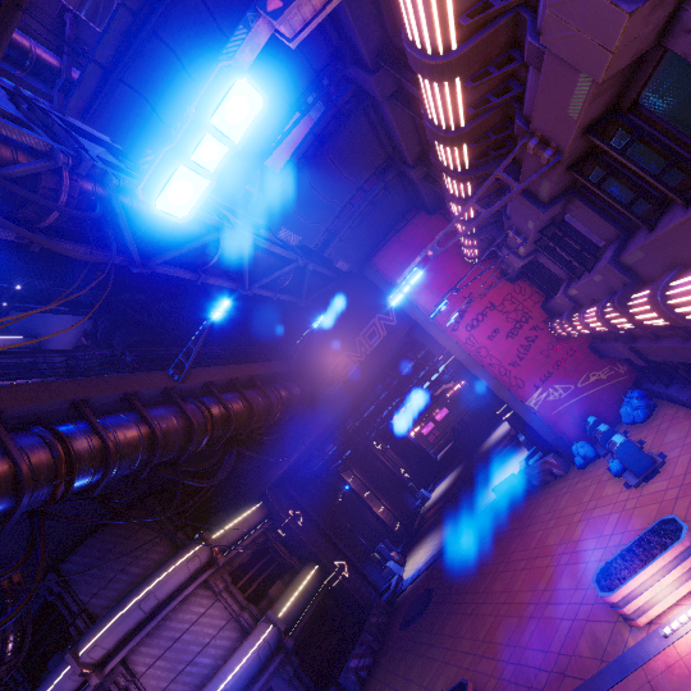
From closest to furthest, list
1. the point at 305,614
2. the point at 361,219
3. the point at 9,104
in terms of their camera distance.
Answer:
1. the point at 9,104
2. the point at 361,219
3. the point at 305,614

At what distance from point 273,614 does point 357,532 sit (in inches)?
406

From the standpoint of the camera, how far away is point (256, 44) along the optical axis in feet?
6.22

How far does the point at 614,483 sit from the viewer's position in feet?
41.7

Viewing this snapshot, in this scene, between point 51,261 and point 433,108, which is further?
point 51,261

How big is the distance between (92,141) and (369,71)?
6.90 m

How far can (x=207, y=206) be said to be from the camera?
13016 mm

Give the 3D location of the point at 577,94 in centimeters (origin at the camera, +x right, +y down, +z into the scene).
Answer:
(260, -280, 450)

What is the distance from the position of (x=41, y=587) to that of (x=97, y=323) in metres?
14.5

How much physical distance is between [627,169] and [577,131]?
1.56 m

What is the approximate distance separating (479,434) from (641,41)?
1657 inches

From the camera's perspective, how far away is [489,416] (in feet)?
152

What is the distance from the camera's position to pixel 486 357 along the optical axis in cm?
1762

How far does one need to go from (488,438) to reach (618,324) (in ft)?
99.0

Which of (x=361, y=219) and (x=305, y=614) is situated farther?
(x=305, y=614)

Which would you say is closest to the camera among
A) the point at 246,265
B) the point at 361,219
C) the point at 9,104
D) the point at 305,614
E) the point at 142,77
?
the point at 142,77

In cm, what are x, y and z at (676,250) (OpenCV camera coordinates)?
(466, -133, 555)

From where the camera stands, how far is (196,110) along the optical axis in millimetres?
1852

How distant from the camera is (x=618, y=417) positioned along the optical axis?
15.9 meters

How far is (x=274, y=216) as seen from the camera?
11.6 meters

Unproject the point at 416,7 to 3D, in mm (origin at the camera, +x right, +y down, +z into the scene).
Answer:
(776, -3622, 4441)

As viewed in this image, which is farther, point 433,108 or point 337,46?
point 337,46

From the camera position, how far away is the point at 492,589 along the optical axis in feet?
45.7
